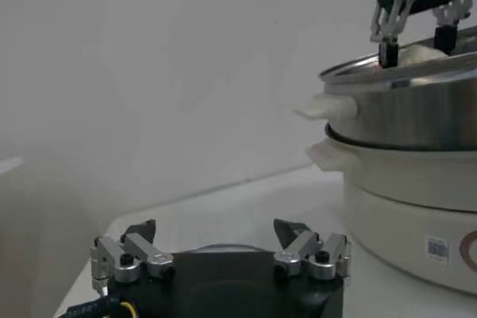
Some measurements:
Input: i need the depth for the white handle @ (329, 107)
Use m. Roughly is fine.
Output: Roughly 0.30 m from the viewpoint.
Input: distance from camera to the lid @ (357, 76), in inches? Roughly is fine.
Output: The lid @ (357, 76) sits about 11 in away.
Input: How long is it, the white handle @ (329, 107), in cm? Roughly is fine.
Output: It measures roughly 5 cm.
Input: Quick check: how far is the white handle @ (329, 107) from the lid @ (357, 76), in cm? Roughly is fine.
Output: Best guess: 4 cm.
